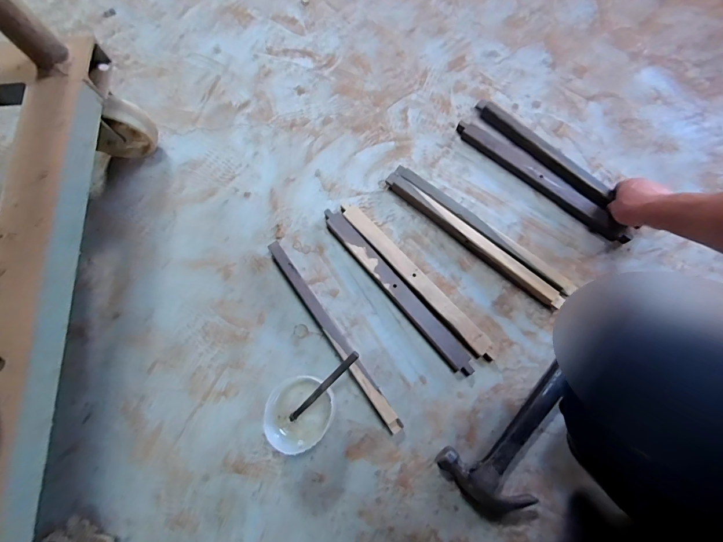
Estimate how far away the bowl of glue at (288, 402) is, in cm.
51.3
